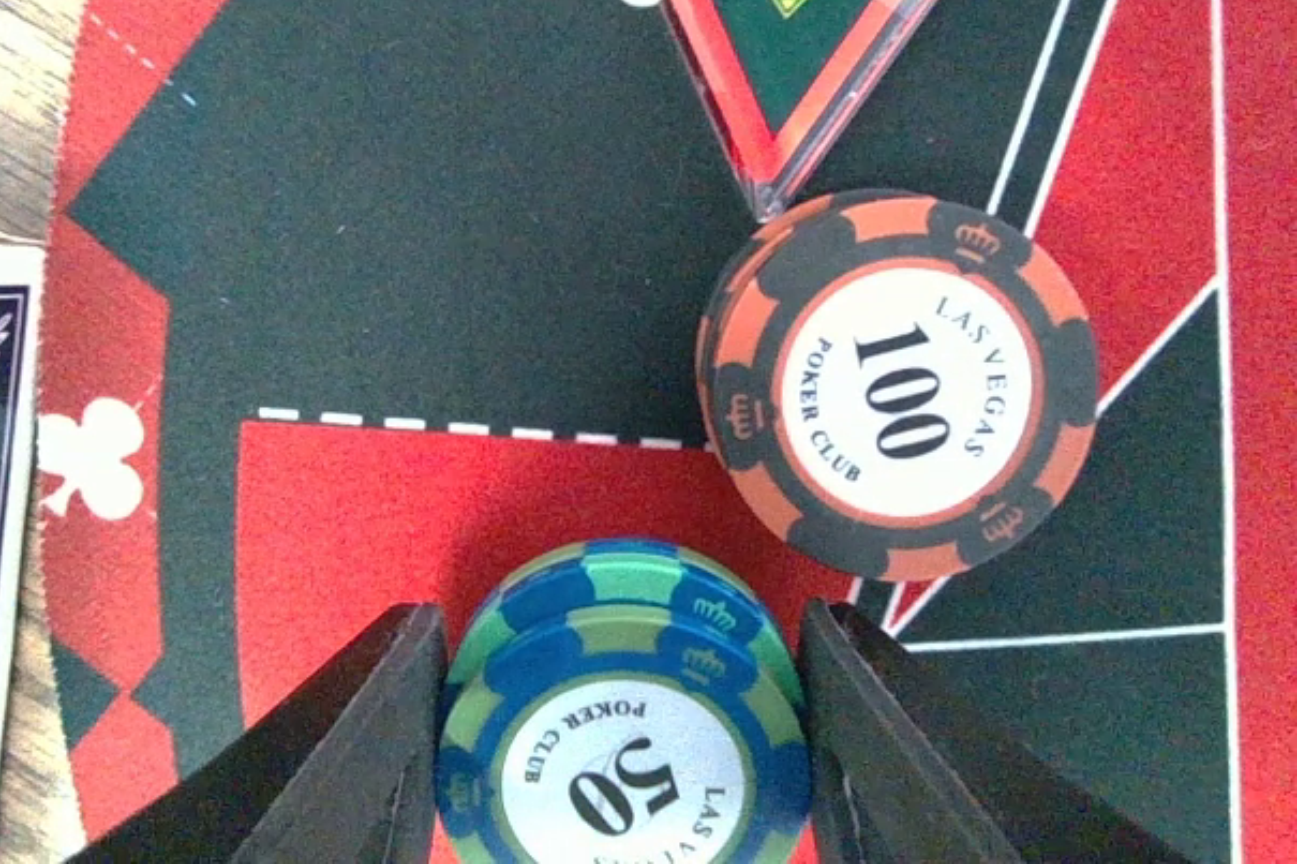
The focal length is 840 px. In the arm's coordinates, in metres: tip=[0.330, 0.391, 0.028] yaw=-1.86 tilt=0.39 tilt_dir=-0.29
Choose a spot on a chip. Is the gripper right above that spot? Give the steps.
Chip: pixel (618, 734)
Spot straight below the gripper: (620, 651)
Offset right in the picture ~ -0.001 m
Offset up in the picture ~ -0.004 m
Picture right, in the arm's axes = (cos(yaw), sin(yaw)) = (cos(-1.86), sin(-1.86)) = (-0.285, -0.958)
Picture up, in the arm's axes = (-sin(yaw), cos(yaw)) = (0.958, -0.285)
Move = offset right * picture right + offset up * picture up = -0.001 * (-0.285, -0.958) + (-0.004) * (0.958, -0.285) = (-0.004, 0.002) m
New position = tip + move = (0.330, 0.391) + (-0.004, 0.002) = (0.326, 0.393) m
Distance to move = sqrt((-0.004)**2 + 0.002**2) = 0.004 m
Lined up (within 0.02 m)? 0.004 < 0.02, so yes
